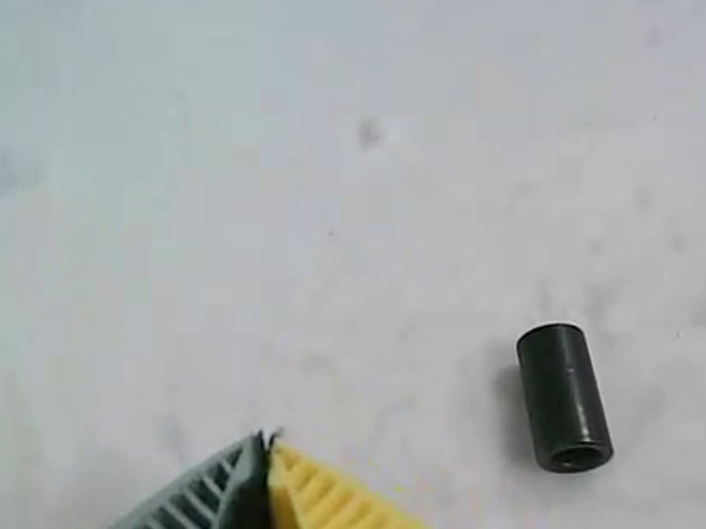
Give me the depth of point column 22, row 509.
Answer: 7.7 in
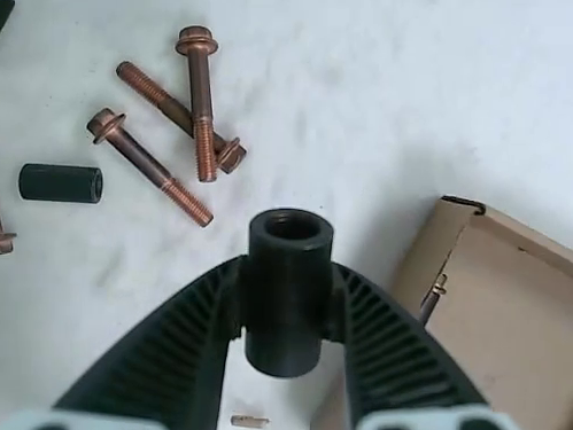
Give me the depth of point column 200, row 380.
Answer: 3.6 in
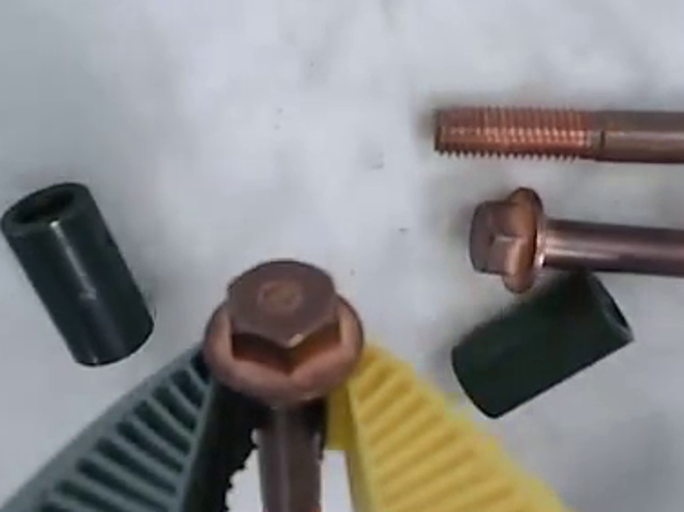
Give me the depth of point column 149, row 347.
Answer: 7.1 in
